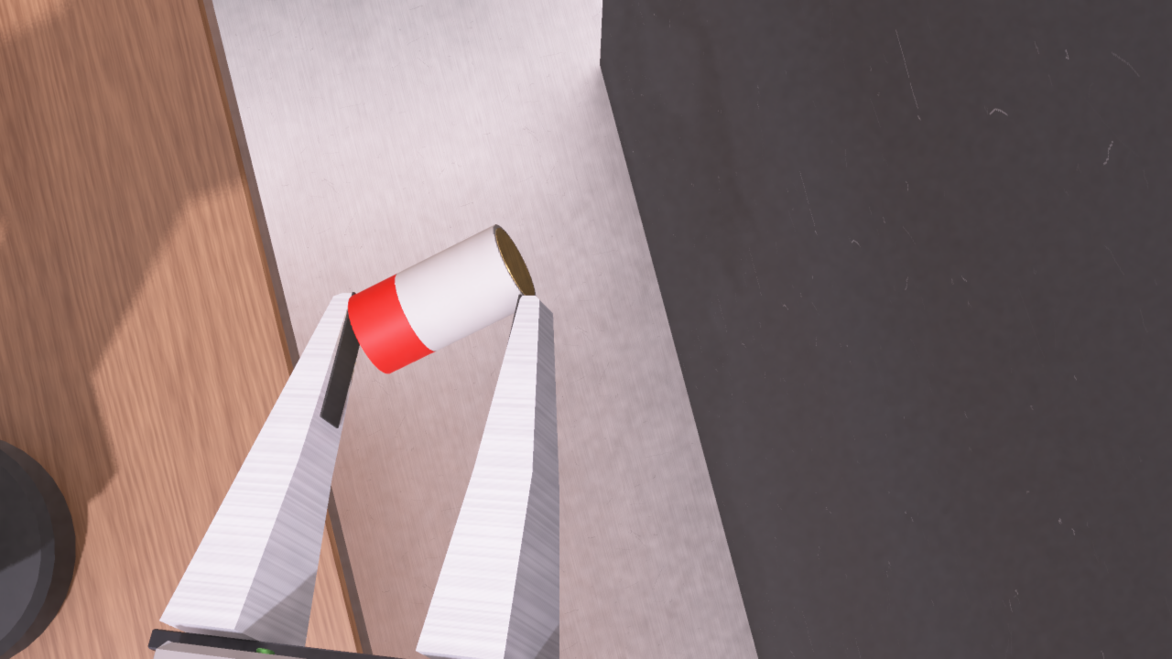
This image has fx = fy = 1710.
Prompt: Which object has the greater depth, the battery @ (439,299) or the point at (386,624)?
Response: The point at (386,624)

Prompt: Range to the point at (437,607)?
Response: 447 mm

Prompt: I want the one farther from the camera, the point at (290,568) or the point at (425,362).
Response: The point at (425,362)

